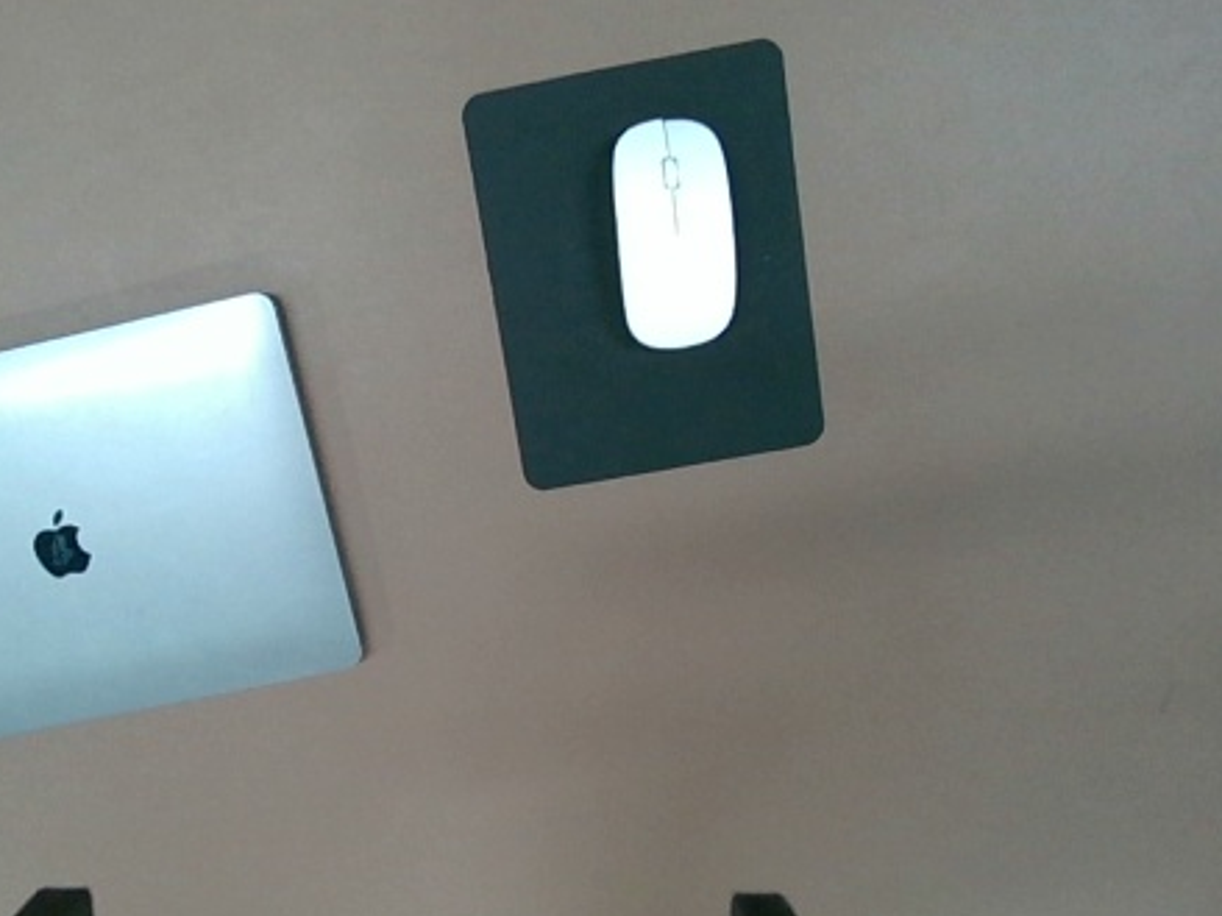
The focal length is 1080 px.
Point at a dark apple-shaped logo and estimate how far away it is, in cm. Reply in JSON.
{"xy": [59, 549], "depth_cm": 60.3}
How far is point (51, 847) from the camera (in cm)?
65.7
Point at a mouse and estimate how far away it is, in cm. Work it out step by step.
Position in the image: (672, 179)
Edges: (664, 117), (686, 347)
Apparent size = √((686 − 664)² + (347 − 117)²) = 231 px
Physical size ≈ 11.4 cm
Depth = focal length × physical size ÷ apparent size = 1080 × 11.4 ÷ 231 = 53.3 cm
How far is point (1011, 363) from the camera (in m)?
0.577
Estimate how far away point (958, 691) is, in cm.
62.0
